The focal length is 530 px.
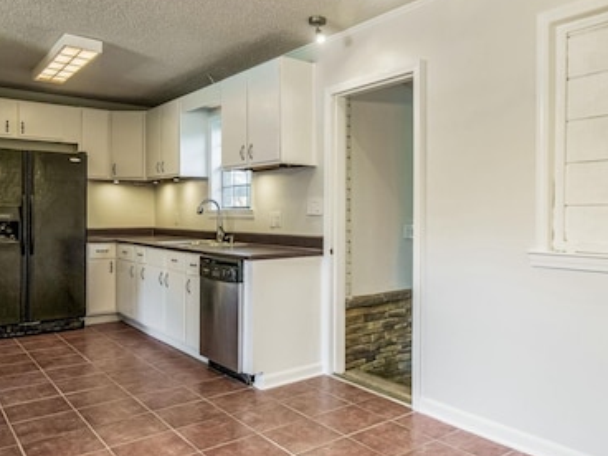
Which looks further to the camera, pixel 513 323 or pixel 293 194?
pixel 293 194

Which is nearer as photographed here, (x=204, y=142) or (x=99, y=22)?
(x=99, y=22)

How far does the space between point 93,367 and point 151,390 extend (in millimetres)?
793

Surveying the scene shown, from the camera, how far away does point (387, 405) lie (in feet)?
10.4

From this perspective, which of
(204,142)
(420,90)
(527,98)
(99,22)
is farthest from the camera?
(204,142)

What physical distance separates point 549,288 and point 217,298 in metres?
2.26

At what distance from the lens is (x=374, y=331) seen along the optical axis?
409cm

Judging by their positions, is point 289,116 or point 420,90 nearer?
point 420,90

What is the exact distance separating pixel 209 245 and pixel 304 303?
1328 millimetres

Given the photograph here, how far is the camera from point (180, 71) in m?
4.81

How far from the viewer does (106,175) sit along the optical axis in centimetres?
596

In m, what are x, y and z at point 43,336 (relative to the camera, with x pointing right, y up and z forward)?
(-2.36, -0.99, 5.18)

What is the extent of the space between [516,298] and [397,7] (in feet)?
6.16

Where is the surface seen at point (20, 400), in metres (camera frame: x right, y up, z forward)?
(-1.70, -1.04, 3.44)

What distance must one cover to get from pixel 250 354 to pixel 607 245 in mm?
2262

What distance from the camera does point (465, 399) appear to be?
2811 millimetres

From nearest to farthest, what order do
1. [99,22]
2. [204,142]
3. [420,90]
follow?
[420,90] < [99,22] < [204,142]

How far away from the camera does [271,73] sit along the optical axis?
3.90 m

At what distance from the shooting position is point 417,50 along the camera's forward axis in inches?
121

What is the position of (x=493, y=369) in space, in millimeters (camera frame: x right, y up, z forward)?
(974, -725, 2659)

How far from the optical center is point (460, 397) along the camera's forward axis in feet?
9.31

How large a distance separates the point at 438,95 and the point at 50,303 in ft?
13.5

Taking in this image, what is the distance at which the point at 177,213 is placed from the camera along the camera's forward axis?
6018 mm
